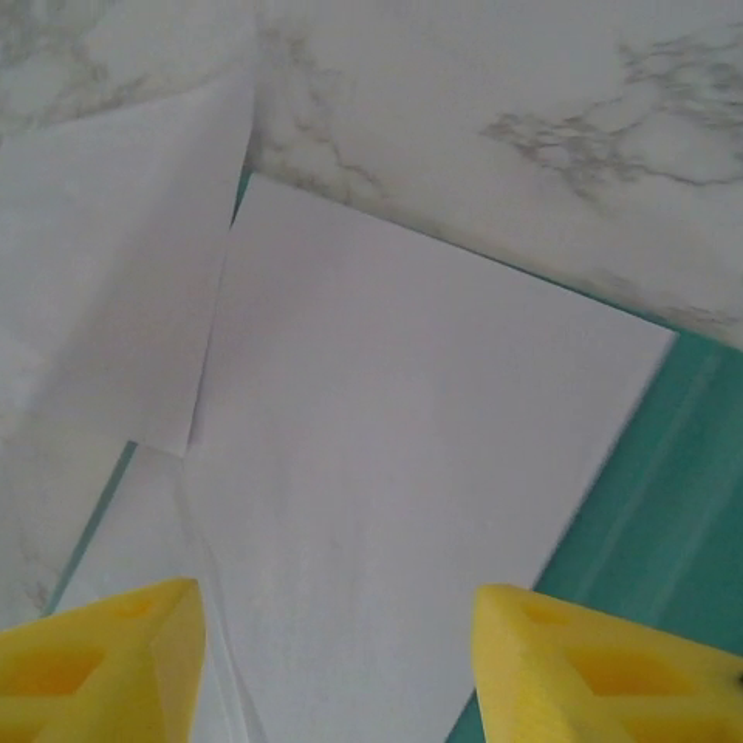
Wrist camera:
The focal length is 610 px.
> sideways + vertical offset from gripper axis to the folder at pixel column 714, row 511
113 mm right, 41 mm down
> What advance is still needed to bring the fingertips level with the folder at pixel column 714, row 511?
Approximately 80 mm
